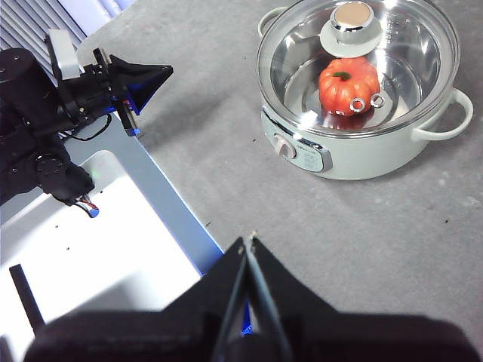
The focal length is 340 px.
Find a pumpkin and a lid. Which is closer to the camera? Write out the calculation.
Pumpkin: at (348, 82), depth ≈ 43.9 cm
Lid: at (392, 53), depth ≈ 48.6 cm
Compare the depths: 43.9 < 48.6
Closer to the camera: pumpkin
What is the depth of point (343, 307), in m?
0.432
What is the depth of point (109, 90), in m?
0.447
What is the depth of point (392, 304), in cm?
42.1
